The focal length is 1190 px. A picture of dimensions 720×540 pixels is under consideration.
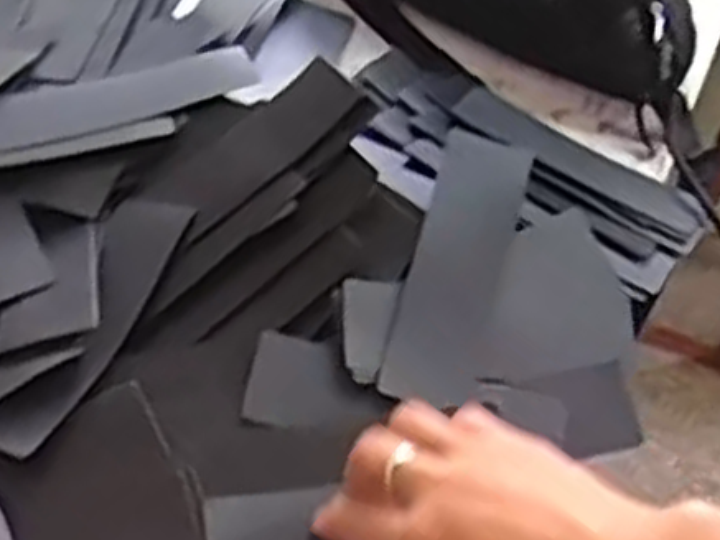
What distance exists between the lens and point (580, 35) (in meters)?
0.724

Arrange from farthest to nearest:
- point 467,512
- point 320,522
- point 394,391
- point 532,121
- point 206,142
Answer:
point 532,121 > point 206,142 > point 394,391 > point 320,522 > point 467,512

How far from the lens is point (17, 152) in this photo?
0.619 metres

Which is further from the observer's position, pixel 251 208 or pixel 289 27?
pixel 289 27

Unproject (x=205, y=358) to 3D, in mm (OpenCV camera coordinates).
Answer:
(-72, 41, 553)

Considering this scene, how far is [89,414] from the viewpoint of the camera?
0.531 metres

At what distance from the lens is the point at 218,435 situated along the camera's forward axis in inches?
20.98

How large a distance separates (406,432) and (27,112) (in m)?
0.290

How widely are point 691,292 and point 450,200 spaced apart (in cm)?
108.3

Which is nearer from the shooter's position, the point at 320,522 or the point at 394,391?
the point at 320,522

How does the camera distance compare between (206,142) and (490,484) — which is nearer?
(490,484)

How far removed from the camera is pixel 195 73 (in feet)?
2.119

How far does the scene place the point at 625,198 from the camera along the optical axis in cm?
66.2

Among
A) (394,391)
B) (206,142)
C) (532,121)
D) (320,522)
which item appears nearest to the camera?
(320,522)

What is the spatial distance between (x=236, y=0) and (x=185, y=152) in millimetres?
178

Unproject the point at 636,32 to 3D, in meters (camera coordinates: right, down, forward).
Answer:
(0.165, -0.142, 0.705)

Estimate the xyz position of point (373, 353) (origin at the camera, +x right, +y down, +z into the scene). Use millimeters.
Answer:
(6, 39, 554)

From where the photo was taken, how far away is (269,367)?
1.803 ft

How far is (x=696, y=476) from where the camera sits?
57.99 inches

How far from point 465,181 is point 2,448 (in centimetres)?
26.4

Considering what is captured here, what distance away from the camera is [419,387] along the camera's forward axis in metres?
0.559

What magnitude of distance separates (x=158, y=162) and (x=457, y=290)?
166 mm

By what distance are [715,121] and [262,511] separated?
5.723 feet
